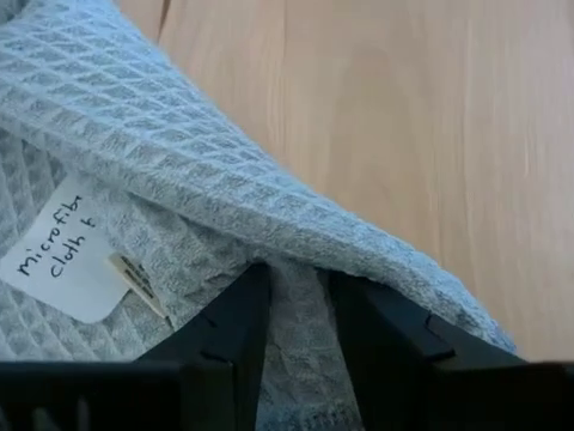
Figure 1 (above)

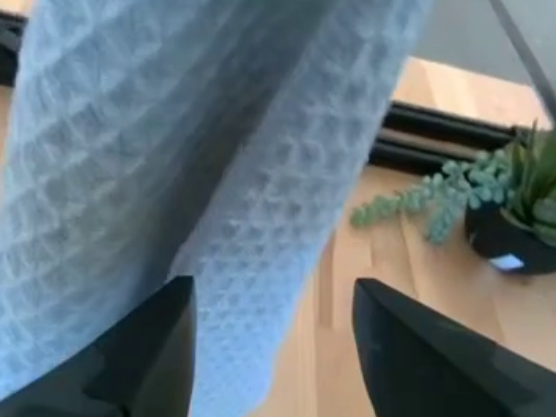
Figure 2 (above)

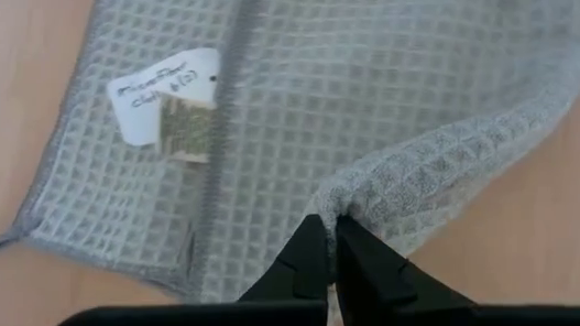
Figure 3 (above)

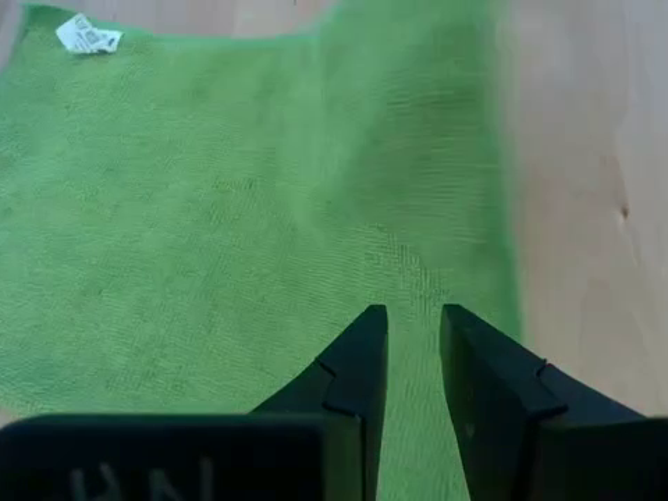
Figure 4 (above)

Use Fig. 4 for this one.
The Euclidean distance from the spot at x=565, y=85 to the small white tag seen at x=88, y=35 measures 0.262 m.
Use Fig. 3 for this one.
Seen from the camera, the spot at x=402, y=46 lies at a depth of 0.152 m.
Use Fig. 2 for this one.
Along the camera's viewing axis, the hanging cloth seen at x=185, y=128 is 0.094 m out.
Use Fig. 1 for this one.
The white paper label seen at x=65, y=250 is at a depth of 0.115 m.
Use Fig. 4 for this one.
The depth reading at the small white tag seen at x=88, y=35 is 0.266 m.
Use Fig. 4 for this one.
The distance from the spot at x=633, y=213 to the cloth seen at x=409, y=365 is 0.118 m.
